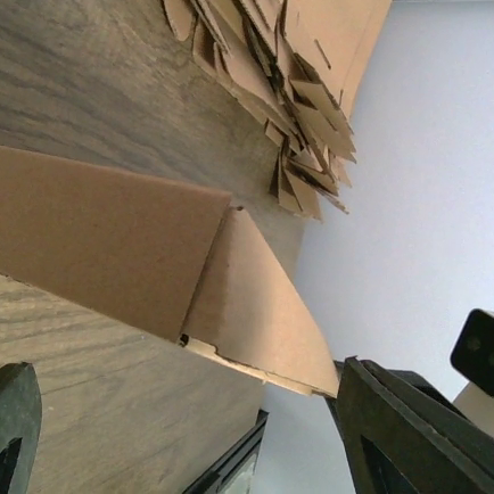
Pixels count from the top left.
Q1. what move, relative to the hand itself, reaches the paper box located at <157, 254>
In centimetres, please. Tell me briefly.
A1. Shift 0.7 centimeters to the left, 2.6 centimeters up and 1.1 centimeters forward.

